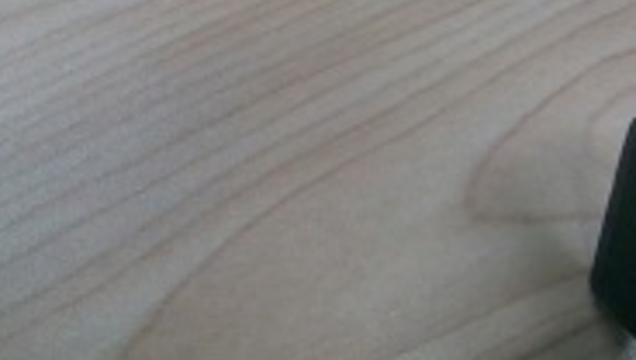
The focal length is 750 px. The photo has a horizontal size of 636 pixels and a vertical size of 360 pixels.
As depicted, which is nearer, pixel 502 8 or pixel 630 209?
pixel 630 209

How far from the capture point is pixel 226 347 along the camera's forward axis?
9.4 centimetres

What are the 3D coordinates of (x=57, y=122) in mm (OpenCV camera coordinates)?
(-36, -8, 100)

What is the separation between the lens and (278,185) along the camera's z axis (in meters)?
0.103

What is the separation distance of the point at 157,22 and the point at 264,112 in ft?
0.069

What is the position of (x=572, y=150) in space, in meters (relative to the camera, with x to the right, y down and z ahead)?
(0.034, -0.004, 0.114)

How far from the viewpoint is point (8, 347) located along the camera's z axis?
0.089m

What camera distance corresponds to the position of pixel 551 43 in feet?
0.393

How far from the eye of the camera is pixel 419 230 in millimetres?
105

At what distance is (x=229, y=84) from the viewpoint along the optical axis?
107mm

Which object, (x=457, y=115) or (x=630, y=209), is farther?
(x=457, y=115)

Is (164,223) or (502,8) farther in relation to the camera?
(502,8)

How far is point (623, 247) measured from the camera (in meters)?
0.091

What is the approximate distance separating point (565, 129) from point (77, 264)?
7.0cm

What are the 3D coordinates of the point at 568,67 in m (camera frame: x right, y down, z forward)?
(0.036, -0.017, 0.119)

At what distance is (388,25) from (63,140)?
51 mm

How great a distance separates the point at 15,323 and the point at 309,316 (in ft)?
0.121

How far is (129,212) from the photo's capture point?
0.098 m

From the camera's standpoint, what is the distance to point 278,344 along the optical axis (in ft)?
0.315

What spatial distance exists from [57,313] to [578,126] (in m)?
0.077
